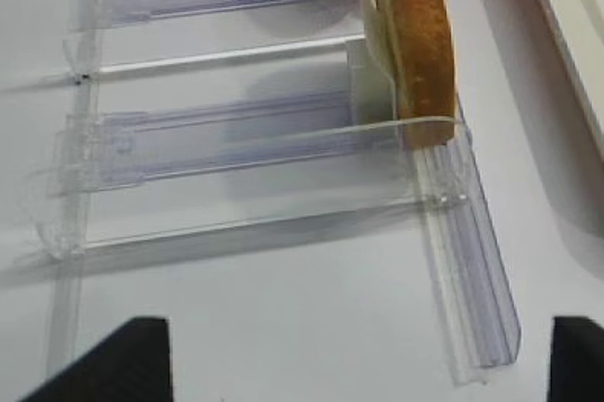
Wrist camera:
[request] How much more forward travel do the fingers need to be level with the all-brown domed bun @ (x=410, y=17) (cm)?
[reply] 17.3
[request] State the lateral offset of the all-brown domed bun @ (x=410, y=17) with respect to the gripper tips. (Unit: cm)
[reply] right by 2.0
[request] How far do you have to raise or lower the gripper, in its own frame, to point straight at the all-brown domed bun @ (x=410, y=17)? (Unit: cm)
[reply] up by 3.1
